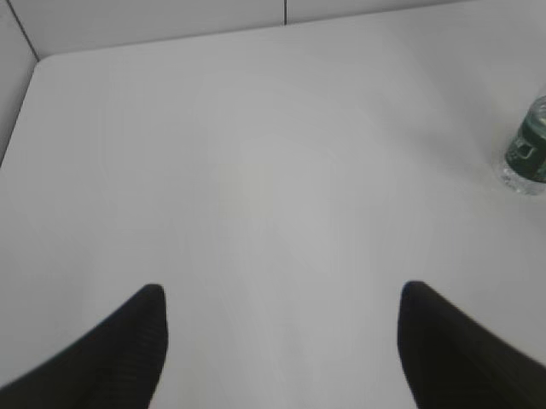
What's the forward offset of the cestbon bottle at pixel [526, 153] from the fingertips along the tool axis? Tell me briefly. Answer: Something like 29.1 centimetres.
To center the gripper on the cestbon bottle at pixel [526, 153], go left or right? Tell me briefly. Answer: Right, judging by the image.
